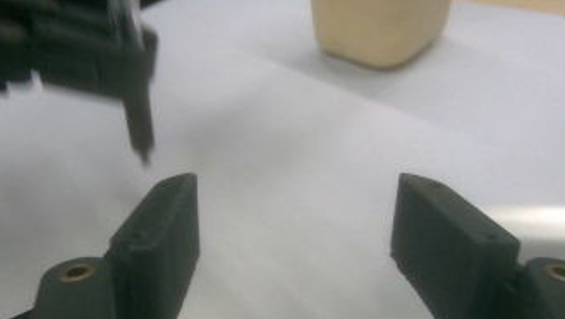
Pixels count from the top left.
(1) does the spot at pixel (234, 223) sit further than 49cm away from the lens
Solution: No.
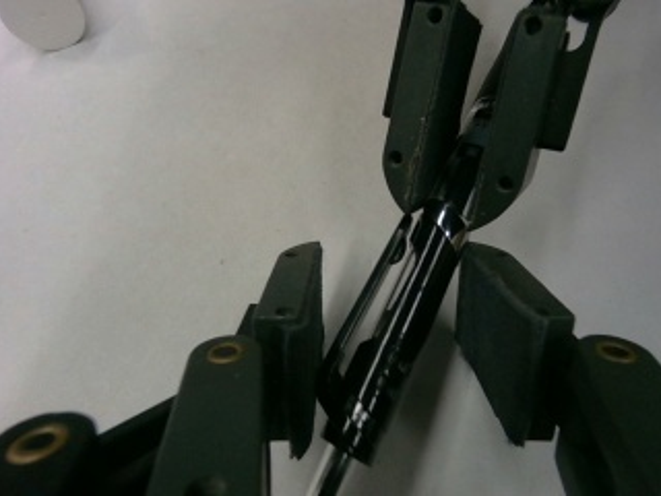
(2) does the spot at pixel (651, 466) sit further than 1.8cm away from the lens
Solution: Yes.
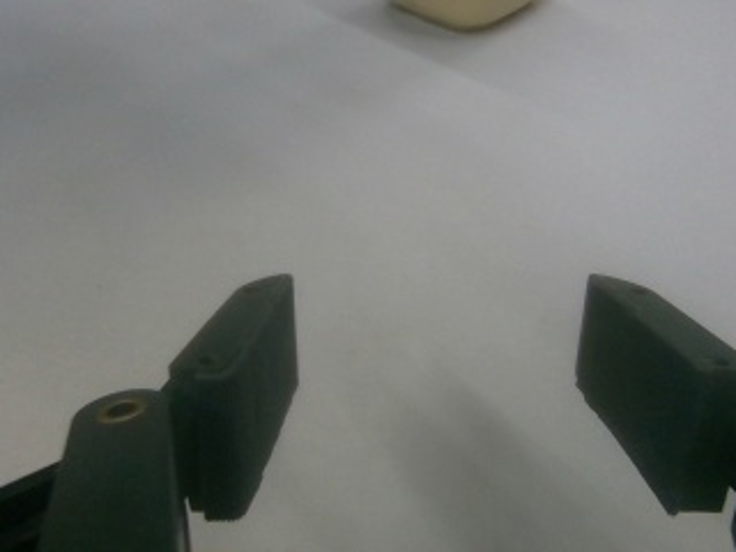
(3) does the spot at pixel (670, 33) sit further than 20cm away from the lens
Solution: Yes.
